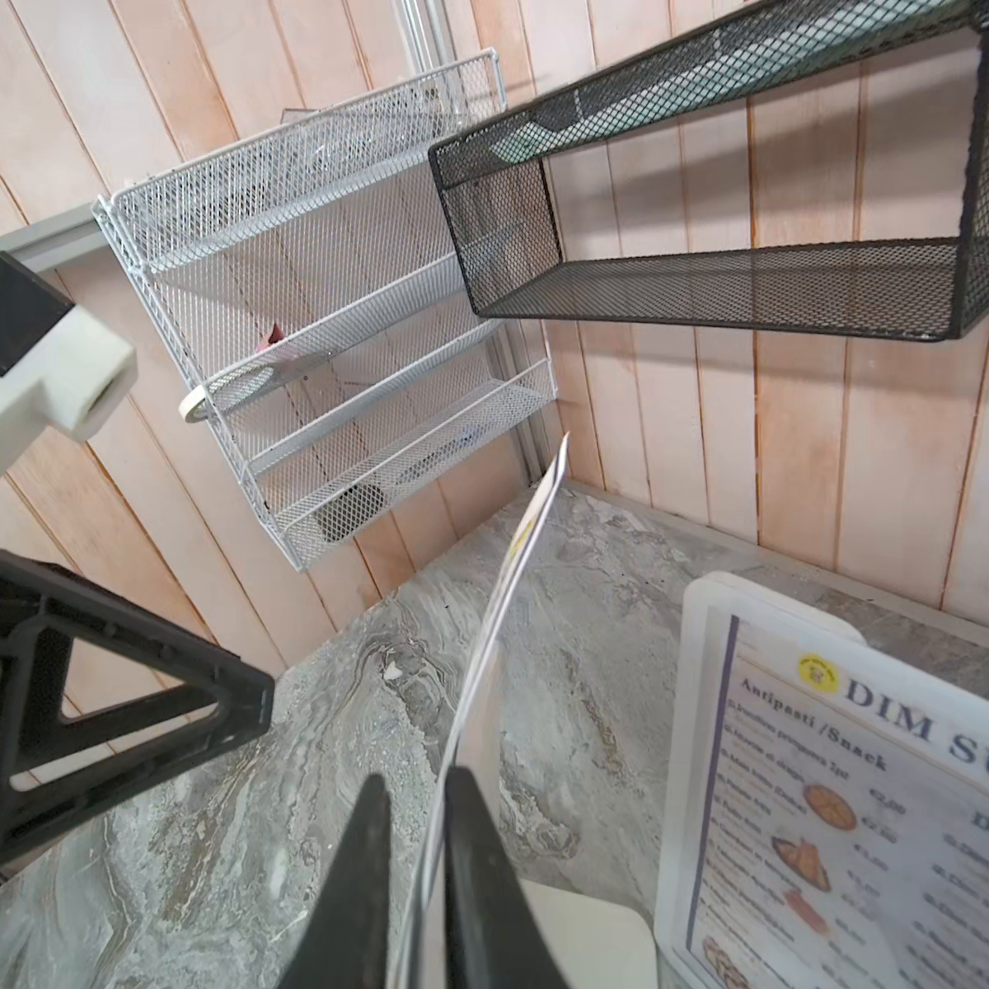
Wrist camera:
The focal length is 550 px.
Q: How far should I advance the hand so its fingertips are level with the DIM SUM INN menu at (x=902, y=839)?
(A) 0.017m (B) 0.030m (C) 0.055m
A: C
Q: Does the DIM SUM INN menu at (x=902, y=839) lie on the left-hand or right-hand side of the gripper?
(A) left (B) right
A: B
